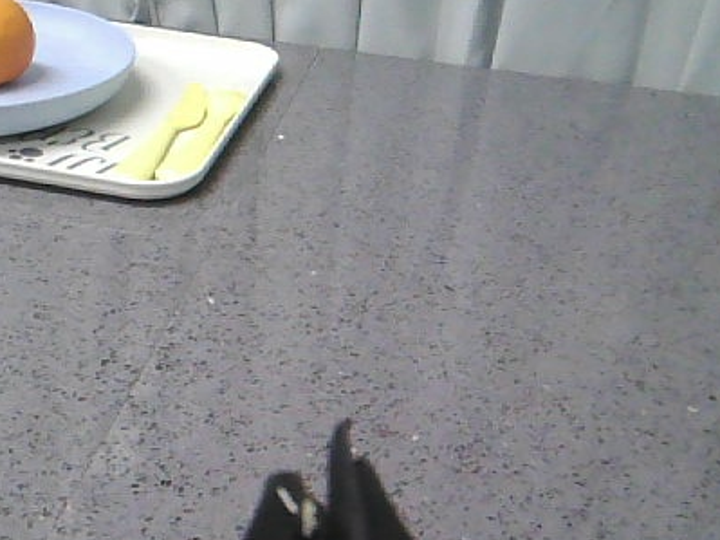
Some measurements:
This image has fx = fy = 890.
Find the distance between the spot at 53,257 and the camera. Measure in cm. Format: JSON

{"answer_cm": 42.2}

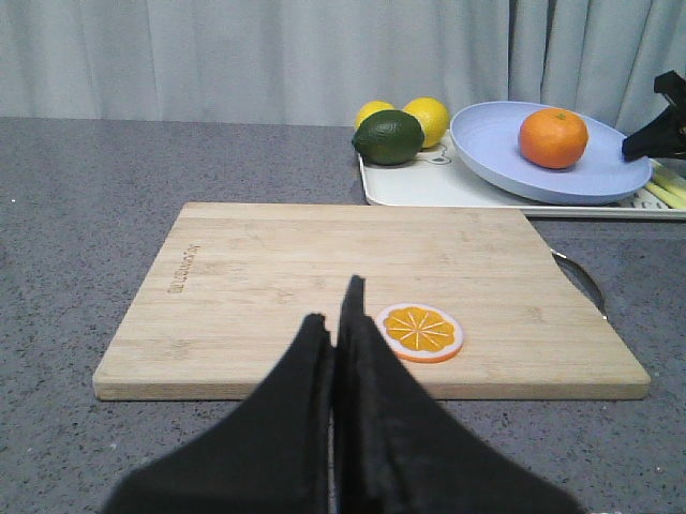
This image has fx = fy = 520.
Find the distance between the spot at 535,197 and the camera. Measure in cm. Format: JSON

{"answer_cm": 54.4}

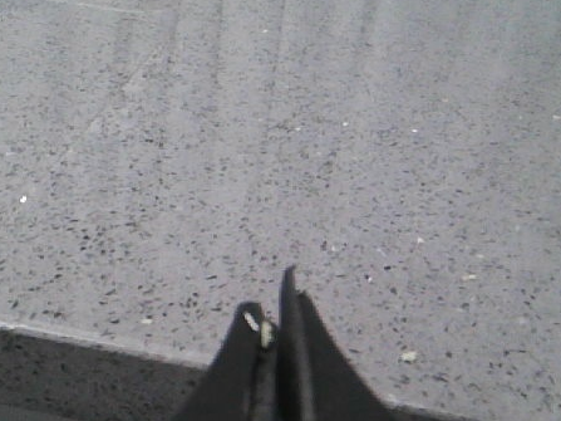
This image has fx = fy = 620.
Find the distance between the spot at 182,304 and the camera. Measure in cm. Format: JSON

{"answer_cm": 19.5}

